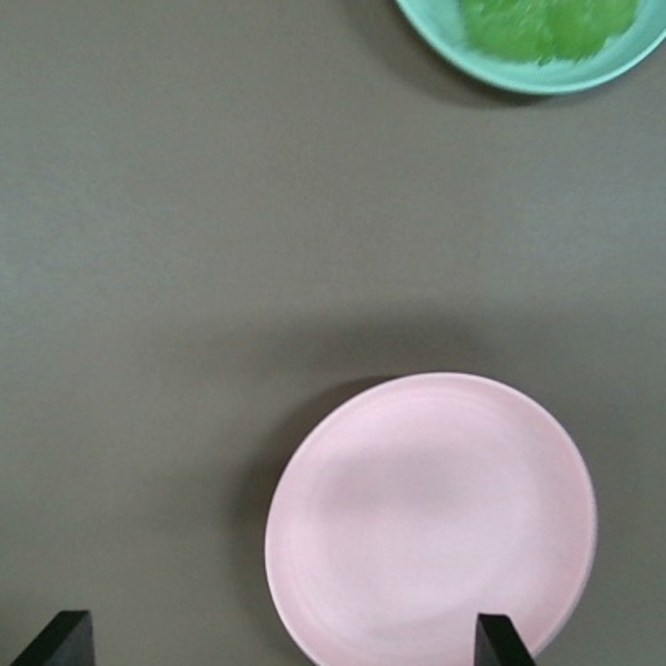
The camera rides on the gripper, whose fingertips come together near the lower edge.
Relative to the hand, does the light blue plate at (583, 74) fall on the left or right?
right
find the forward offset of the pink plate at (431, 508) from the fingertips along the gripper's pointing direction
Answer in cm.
23.3 centimetres
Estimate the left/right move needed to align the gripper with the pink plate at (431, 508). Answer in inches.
right: 3.0 inches
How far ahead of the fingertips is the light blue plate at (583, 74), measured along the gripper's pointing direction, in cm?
22.4 centimetres
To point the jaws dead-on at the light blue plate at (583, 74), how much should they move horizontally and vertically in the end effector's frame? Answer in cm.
right: 15.8 centimetres; up: 23.4 centimetres
